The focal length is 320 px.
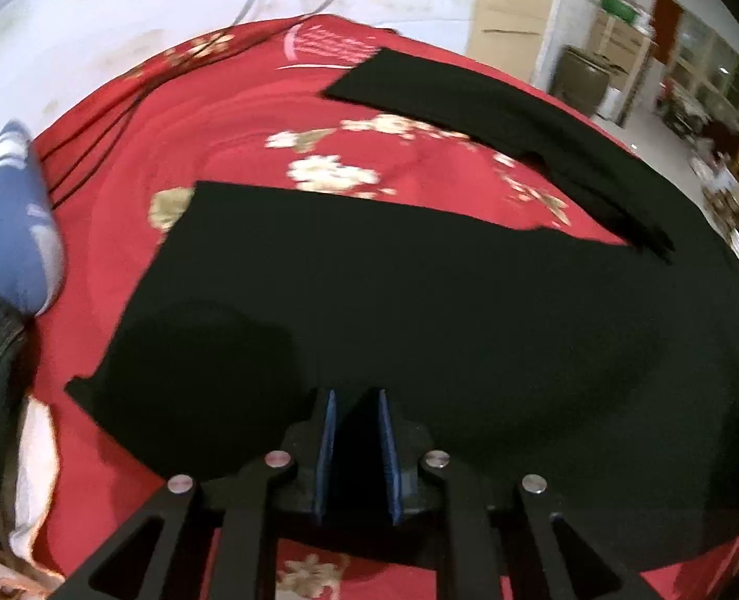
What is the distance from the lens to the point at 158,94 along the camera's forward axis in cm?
23.7

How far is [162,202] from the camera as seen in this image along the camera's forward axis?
0.573 feet

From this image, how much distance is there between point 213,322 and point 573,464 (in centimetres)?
17.9

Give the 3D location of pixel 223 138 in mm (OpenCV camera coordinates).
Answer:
(-111, -126, 207)

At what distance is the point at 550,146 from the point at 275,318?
252mm

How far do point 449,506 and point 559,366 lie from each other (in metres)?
0.105

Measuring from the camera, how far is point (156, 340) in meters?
0.130

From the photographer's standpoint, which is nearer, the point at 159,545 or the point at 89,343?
the point at 159,545

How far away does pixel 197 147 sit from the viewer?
202 mm

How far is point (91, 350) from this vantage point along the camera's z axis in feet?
0.414

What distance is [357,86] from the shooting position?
24.8 cm

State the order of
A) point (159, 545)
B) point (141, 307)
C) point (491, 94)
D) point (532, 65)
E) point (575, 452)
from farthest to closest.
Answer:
1. point (532, 65)
2. point (491, 94)
3. point (141, 307)
4. point (575, 452)
5. point (159, 545)

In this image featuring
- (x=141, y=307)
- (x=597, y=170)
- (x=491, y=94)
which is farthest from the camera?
(x=491, y=94)

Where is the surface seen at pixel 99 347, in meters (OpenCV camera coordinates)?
(-0.147, 0.024, 0.128)

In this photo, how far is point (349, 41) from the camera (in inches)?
12.50

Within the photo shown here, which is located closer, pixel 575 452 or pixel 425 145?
pixel 575 452

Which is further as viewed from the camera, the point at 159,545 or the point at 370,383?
the point at 370,383

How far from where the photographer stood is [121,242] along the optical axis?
160 mm

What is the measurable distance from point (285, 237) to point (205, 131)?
0.148 m

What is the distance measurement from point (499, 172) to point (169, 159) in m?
0.245

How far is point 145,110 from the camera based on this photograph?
226 millimetres

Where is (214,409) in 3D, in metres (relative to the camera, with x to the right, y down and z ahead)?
(-0.065, 0.046, 0.117)

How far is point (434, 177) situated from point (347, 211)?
0.222 feet
